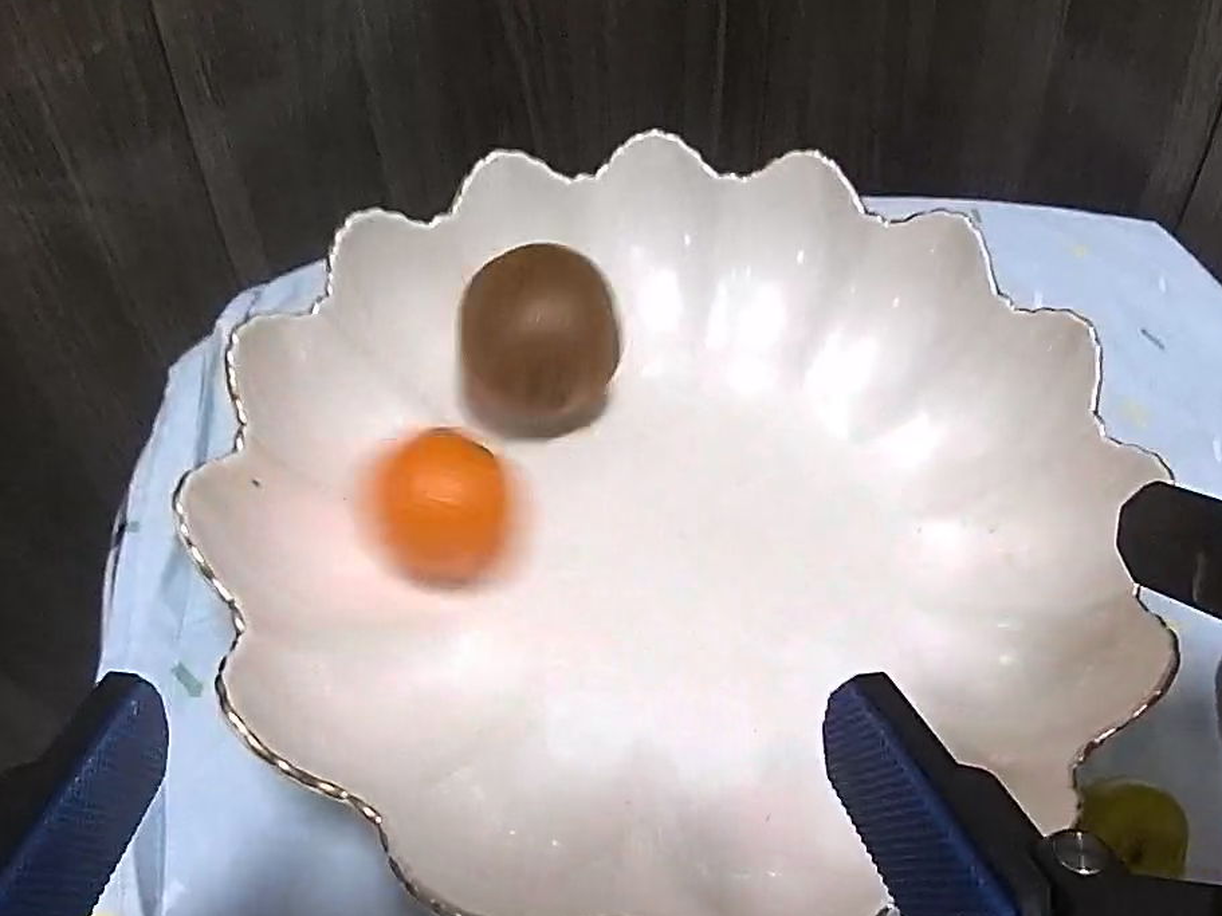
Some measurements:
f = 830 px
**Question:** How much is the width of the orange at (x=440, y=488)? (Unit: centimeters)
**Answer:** 4.1

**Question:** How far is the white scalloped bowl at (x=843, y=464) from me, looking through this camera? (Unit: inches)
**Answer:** 10.8

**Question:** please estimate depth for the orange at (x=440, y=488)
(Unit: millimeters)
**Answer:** 233

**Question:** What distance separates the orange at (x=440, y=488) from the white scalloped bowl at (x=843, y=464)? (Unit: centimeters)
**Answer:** 14.5

